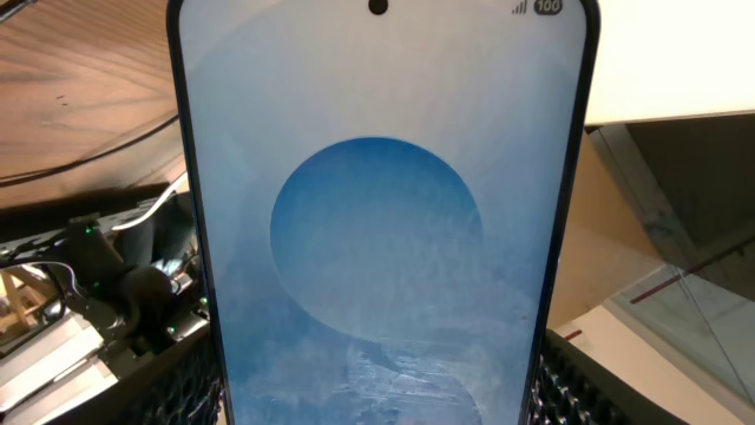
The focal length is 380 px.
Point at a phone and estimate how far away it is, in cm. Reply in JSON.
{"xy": [383, 112], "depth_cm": 7.1}
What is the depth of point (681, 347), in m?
2.047
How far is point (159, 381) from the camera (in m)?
0.068
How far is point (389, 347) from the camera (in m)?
0.088
